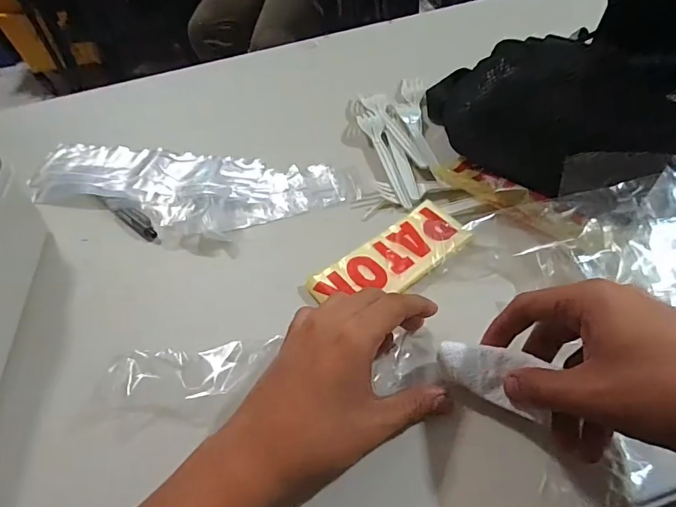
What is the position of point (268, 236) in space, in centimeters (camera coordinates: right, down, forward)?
(-6.0, -1.4, 38.4)

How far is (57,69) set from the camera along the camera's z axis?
1.966 meters

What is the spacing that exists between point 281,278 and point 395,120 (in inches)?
8.49

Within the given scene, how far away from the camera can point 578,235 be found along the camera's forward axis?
315 millimetres

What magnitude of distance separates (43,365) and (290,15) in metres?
1.016

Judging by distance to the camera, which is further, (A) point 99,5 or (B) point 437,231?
(A) point 99,5

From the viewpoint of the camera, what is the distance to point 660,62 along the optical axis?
35.4 cm

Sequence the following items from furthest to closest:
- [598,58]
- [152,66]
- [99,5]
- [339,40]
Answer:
[152,66]
[99,5]
[339,40]
[598,58]

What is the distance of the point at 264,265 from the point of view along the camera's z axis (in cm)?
36.3

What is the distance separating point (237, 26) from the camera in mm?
1196

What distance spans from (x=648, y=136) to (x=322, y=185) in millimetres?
267

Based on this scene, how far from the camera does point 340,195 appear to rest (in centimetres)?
41.1

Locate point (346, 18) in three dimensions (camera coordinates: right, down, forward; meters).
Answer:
(0.022, -0.571, 1.073)

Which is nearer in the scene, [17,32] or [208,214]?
[208,214]

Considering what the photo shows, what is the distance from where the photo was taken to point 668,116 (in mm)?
341

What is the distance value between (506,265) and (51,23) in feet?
5.821

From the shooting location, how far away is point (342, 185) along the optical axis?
0.418 meters

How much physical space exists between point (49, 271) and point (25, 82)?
2.213 metres

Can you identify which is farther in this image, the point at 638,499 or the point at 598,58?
the point at 598,58

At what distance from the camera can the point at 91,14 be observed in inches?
58.95

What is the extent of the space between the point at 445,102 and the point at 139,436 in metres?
0.391

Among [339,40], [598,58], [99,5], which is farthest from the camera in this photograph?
[99,5]

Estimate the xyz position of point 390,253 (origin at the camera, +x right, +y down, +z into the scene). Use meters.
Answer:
(0.041, 0.000, 0.344)
